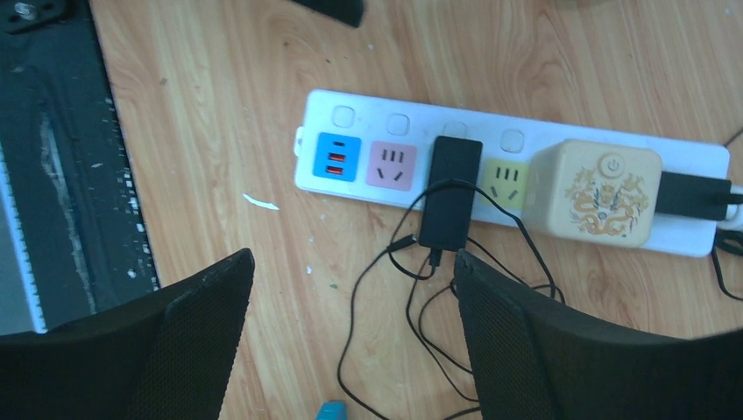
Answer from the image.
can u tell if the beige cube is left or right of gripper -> right
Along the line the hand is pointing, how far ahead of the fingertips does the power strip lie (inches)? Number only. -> 5.6
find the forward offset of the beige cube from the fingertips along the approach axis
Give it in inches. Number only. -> 2.6
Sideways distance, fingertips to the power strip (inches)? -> 0.1 right
